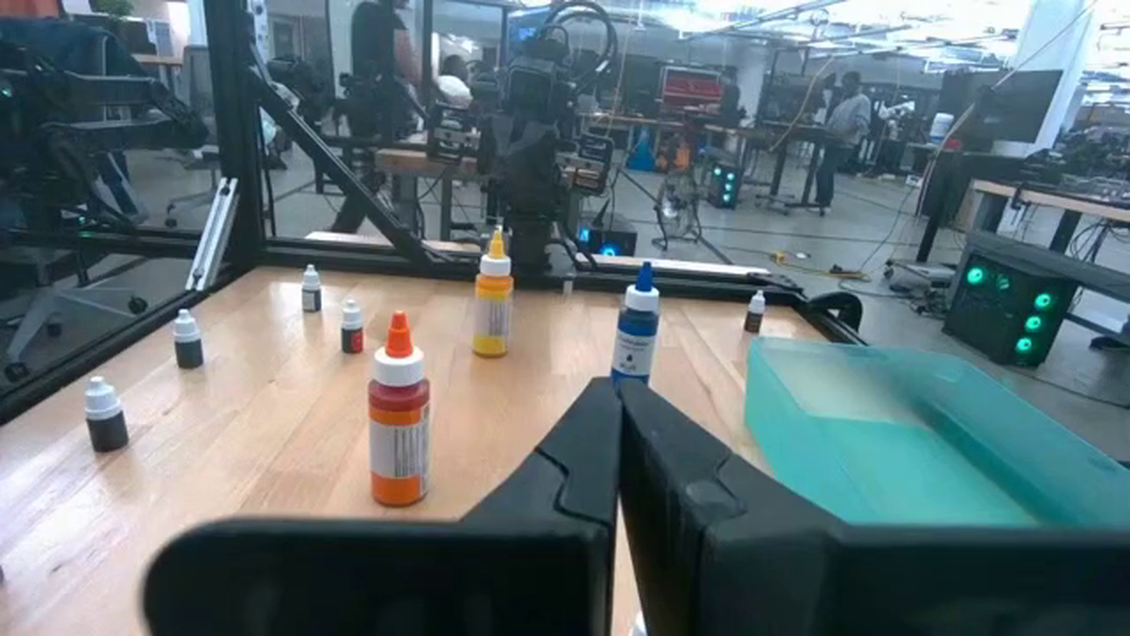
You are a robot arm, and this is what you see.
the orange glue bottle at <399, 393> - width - 3.2 centimeters
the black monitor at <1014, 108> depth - 367.3 centimeters
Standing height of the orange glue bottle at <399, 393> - 10.2 centimeters
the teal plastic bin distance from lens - 47.9 centimeters
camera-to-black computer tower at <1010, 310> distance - 315.6 centimeters
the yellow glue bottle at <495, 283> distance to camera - 52.4 centimeters
